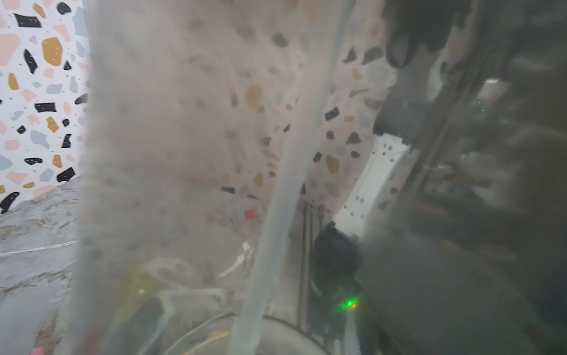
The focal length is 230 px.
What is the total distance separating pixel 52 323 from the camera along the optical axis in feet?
1.087

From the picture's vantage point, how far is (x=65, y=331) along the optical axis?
0.328 metres

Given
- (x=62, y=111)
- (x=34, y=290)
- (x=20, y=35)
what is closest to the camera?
(x=34, y=290)

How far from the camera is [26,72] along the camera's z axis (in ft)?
1.618

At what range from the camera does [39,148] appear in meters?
0.557

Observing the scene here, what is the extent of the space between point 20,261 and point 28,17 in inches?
20.07

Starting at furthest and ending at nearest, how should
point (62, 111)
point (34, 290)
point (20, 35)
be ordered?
point (62, 111) > point (20, 35) > point (34, 290)

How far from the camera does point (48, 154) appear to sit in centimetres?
58.5

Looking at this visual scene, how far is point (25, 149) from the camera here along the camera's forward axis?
1.720 ft

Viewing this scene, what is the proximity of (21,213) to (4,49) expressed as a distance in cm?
34.5

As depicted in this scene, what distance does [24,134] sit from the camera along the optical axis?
0.517 metres

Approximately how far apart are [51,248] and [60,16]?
0.542 m

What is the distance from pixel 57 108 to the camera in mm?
577

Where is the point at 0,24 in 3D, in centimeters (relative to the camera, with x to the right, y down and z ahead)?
(-60.1, -30.7, 43.1)

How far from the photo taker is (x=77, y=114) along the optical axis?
0.638 metres

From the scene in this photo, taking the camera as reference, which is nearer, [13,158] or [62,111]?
[13,158]

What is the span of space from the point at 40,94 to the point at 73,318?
1.762ft

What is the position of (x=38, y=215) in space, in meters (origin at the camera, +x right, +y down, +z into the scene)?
(-0.583, 0.084, 0.493)

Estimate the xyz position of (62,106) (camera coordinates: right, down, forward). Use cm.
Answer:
(-62.4, -18.7, 58.8)

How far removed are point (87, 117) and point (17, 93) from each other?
24.2cm

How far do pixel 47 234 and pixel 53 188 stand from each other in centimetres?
24.5

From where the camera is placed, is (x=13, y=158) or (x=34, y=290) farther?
(x=13, y=158)
